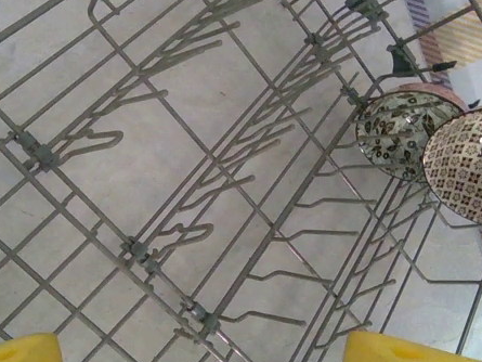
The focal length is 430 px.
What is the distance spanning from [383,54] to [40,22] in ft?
1.359

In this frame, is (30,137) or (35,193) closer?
(30,137)

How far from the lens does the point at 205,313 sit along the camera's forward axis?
1.151 ft

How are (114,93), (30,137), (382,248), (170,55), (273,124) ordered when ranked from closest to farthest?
(30,137), (114,93), (170,55), (273,124), (382,248)

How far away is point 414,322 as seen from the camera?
53.7cm

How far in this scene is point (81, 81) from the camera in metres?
0.353

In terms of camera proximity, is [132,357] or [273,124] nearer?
[132,357]

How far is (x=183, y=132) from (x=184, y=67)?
0.067m

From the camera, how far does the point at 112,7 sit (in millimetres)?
383

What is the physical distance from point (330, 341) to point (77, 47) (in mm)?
368

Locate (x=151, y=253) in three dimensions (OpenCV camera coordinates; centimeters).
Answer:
(-7.8, 6.3, 36.4)

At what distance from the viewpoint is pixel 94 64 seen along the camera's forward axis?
365 mm

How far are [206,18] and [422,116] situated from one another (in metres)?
0.235

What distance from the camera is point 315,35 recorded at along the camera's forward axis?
48.3 centimetres

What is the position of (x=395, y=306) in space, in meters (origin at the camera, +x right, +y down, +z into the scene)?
(0.179, 0.145, 0.507)

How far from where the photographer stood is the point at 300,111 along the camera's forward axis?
1.567ft

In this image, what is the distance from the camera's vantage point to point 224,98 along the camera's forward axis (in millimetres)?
442

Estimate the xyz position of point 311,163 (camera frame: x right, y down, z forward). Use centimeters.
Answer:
(7.5, -1.9, 47.1)

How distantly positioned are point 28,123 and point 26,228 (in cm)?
8.2

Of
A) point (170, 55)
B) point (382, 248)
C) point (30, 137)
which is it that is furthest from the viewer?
point (382, 248)

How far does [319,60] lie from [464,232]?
34.7 cm

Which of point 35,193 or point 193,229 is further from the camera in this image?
point 193,229

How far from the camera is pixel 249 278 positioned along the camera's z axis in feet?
1.317
